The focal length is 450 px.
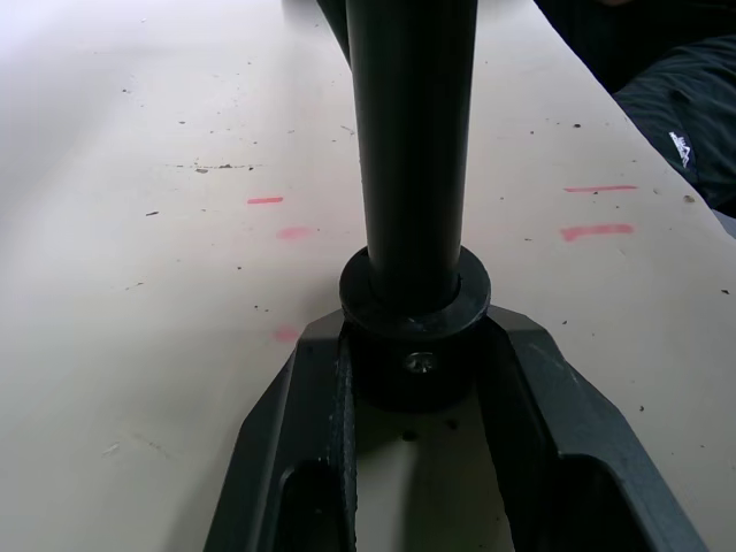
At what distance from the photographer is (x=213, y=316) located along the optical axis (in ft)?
0.364

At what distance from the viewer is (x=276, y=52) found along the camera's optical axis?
22.6 centimetres

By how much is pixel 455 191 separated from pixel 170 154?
13.3 centimetres

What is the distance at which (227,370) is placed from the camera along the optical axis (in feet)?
0.329

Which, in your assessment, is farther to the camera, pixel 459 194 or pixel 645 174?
pixel 645 174

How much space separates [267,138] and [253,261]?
0.066 m

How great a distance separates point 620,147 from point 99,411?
0.593 ft

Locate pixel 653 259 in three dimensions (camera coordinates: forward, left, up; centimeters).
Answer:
(12.3, -7.8, 0.5)

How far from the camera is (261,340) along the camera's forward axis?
105 millimetres

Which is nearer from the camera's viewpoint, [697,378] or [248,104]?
[697,378]

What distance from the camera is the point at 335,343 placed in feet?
0.250

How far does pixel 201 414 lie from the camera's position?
0.094 metres

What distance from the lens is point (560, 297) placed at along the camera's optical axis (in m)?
0.113

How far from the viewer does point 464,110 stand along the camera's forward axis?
0.063 meters

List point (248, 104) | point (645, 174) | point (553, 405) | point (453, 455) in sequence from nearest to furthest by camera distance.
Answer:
point (553, 405), point (453, 455), point (645, 174), point (248, 104)

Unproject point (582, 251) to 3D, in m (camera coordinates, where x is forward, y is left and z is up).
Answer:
(0.125, -0.059, 0.007)

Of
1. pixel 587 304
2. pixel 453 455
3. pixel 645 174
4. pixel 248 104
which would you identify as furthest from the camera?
pixel 248 104

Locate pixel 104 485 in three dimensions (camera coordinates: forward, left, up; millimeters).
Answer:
(85, 50, -40)

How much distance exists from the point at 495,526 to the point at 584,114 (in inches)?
6.45

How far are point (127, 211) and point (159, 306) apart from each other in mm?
47

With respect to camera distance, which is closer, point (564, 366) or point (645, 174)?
point (564, 366)

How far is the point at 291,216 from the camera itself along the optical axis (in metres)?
0.138

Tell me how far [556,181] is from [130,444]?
0.141 m
